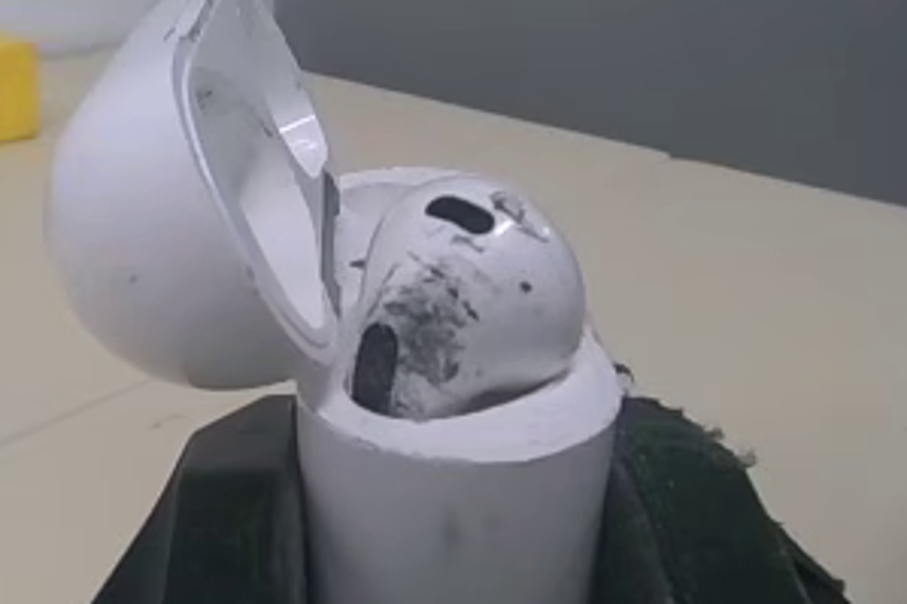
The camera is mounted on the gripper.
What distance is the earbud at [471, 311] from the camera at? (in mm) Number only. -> 70
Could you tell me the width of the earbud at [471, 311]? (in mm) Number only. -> 14
